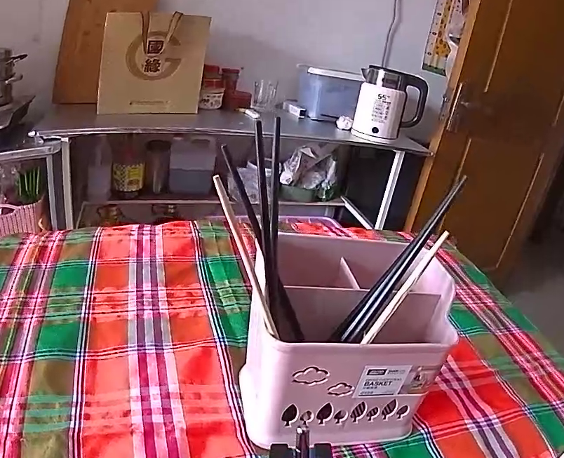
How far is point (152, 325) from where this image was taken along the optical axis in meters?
0.416

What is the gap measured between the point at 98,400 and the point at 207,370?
0.103 metres

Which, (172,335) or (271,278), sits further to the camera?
(172,335)

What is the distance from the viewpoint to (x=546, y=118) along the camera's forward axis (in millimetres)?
1546

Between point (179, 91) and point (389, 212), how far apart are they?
0.825 metres

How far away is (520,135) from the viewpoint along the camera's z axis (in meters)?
1.530

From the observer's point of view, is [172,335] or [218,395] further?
[172,335]

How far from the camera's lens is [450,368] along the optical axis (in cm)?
42.4

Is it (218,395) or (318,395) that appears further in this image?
(218,395)

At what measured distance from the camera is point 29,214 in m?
1.059

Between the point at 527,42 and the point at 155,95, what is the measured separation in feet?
4.231

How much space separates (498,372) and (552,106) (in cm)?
157.0

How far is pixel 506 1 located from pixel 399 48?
0.537 m

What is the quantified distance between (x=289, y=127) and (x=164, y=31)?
1.598ft

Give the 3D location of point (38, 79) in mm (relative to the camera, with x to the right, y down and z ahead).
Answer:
(-845, -587, 1299)

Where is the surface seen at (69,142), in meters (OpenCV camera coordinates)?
(-0.566, -0.265, 1.062)

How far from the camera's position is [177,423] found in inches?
12.23

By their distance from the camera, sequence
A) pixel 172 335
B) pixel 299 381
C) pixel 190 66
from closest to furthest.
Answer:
pixel 299 381, pixel 172 335, pixel 190 66

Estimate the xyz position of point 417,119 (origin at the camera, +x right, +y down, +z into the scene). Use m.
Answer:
(0.419, -0.369, 1.316)

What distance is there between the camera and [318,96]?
4.775ft

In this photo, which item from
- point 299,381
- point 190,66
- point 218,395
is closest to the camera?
point 299,381

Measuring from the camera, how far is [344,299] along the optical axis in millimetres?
313

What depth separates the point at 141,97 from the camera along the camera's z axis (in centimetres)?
122.5
